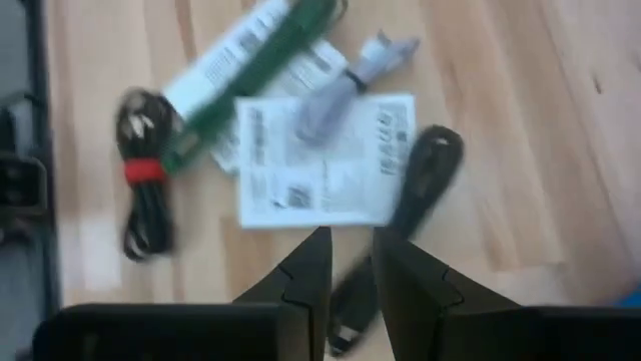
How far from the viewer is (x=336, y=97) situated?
202 millimetres

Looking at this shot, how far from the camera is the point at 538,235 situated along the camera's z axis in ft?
0.668

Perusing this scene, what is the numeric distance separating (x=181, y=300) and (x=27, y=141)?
19.8 cm

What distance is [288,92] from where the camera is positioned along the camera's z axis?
0.226 m

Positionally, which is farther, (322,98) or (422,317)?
(322,98)

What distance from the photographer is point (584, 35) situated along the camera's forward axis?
21.5 centimetres

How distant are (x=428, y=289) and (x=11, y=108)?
0.380 m

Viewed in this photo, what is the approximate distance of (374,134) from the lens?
0.678 feet

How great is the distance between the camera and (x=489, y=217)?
0.688 ft

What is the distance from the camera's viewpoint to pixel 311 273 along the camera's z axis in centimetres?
7.1

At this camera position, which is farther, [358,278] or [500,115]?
[500,115]

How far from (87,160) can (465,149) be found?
294mm

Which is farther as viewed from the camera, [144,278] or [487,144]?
[144,278]

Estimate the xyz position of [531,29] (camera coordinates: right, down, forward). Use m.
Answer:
(0.144, -0.105, 0.221)

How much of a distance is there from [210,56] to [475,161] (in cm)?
20.3

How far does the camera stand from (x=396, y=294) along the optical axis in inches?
3.21

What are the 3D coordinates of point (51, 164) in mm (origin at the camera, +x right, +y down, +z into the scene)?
(-227, -15, 271)

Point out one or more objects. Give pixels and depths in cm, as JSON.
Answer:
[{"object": "black strap", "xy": [407, 217], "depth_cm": 19.0}]
